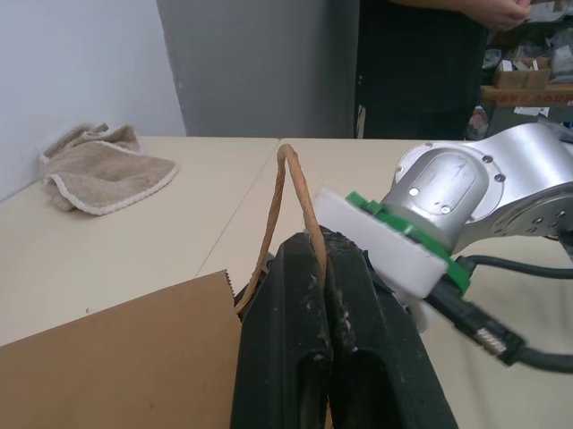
quick check: the point at 521,138 or the point at 117,141 closer to cam? Answer: the point at 521,138
Depth check: is the point at 314,273 in front of the point at 428,172 from the camera's point of view? Reply YES or NO. Answer: YES
What depth would a depth sensor at the camera report for the point at 327,256 (centimetres)? Answer: about 7.4 centimeters
How much more depth does the point at 549,156 have than the point at 295,267 (centimetres)? Answer: about 12.4 centimeters
Tell me how far it is between the point at 295,267 and the point at 428,172. (in centimetres) Answer: about 14.6 centimeters
